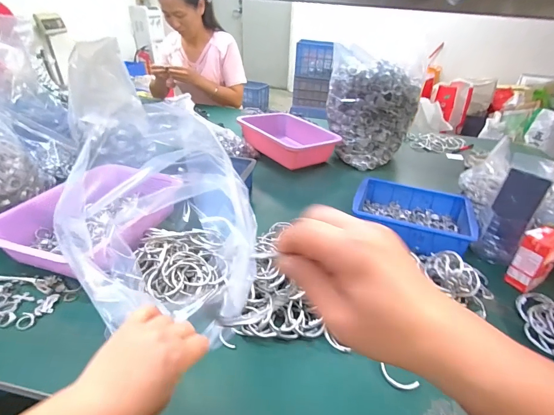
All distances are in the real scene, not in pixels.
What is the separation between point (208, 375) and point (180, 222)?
32.4 centimetres

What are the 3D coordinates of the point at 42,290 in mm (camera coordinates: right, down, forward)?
(-377, 134, 534)

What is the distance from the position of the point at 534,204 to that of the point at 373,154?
0.458 meters

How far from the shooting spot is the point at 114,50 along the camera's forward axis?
80.4 cm

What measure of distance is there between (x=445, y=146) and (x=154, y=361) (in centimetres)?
114.3

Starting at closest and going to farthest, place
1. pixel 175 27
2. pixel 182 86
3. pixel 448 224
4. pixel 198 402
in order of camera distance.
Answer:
pixel 198 402
pixel 448 224
pixel 175 27
pixel 182 86

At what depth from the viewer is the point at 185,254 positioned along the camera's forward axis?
505mm

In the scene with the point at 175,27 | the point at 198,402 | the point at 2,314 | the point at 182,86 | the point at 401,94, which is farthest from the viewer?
the point at 182,86

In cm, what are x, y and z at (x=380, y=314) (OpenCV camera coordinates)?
(5.5, 5.6, 16.2)

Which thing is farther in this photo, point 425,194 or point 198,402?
point 425,194

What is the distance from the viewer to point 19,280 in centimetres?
54.9

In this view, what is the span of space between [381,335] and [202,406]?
36.0 centimetres

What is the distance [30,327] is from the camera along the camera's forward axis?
476 mm

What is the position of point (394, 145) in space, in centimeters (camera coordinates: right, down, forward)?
(37.0, -19.3, 96.2)

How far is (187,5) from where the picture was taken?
1.237 m

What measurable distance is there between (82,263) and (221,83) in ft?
4.070

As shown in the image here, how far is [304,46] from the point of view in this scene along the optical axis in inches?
102.99

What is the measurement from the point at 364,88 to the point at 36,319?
893 mm

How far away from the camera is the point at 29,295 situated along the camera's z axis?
1.723ft

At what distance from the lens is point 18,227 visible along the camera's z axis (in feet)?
1.878

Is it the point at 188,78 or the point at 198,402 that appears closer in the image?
the point at 198,402

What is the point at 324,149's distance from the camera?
940 millimetres

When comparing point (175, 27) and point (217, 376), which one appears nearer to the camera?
point (217, 376)
